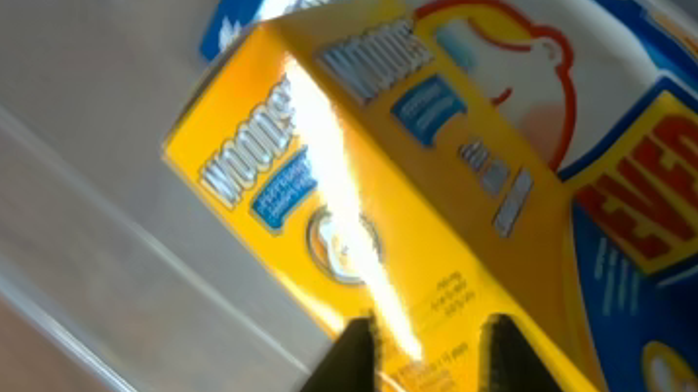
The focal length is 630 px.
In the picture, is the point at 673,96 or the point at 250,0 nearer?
the point at 673,96

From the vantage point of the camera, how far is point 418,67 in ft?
0.466

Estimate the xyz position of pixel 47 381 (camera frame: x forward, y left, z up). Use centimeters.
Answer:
(34.3, 14.7, -9.0)

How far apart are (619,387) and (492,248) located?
36mm

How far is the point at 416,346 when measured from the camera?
4.91 inches

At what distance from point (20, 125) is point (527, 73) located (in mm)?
222

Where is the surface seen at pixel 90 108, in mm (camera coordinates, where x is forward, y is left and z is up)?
(261, 101, 35)

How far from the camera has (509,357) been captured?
78mm

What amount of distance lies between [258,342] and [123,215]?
0.076 metres

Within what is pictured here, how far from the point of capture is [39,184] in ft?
0.954

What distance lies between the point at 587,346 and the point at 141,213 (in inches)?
7.91

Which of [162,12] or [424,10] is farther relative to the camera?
[162,12]

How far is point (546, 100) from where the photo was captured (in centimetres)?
15.2

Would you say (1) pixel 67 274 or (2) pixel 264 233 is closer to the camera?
(2) pixel 264 233

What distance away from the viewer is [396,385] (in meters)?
0.129

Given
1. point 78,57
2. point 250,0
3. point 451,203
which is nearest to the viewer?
point 451,203

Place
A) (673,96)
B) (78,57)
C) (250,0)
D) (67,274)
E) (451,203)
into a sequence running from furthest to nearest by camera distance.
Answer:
(67,274) → (78,57) → (250,0) → (673,96) → (451,203)

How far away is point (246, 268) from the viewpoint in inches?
10.25

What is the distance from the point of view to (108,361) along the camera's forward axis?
0.318 m

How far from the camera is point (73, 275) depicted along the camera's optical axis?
1.001 ft

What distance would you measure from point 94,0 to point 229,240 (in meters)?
0.102

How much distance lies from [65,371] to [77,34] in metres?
0.172

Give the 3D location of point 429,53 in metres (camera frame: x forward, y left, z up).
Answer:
(0.150, -0.020, 0.034)
